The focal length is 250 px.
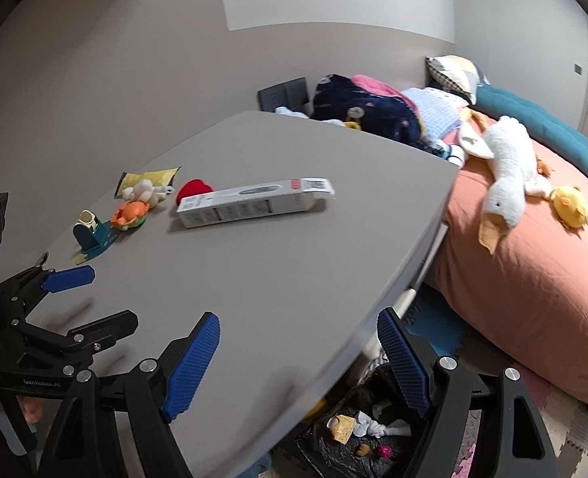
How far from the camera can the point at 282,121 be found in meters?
0.455

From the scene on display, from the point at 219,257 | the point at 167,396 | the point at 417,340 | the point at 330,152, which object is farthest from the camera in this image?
the point at 330,152

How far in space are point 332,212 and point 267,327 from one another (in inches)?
5.26

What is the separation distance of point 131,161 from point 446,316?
1.154m

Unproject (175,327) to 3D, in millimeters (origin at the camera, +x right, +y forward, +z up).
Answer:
(-101, 184, -74)

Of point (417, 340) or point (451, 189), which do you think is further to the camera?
point (451, 189)

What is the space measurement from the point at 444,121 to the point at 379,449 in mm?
1159

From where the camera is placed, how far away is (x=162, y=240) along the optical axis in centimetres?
26.1

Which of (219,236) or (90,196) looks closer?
(219,236)

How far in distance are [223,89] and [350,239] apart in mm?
480

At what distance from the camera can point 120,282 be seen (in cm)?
22.7

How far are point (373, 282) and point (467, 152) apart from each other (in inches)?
33.36

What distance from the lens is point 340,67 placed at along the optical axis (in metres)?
0.694

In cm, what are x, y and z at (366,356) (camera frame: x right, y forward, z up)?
(14.7, 44.6, -23.7)

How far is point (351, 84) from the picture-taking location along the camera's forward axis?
22.14 inches

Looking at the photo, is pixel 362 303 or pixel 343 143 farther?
pixel 343 143

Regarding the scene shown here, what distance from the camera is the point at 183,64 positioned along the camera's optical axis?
379 mm

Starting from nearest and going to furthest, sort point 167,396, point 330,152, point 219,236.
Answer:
point 167,396 → point 219,236 → point 330,152

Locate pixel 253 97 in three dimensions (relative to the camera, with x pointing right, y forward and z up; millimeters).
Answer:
(-103, 547, 358)

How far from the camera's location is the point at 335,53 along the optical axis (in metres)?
0.643

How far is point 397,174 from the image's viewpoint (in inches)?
11.28

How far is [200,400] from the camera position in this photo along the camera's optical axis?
0.141 metres

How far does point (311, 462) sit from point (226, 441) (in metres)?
0.531
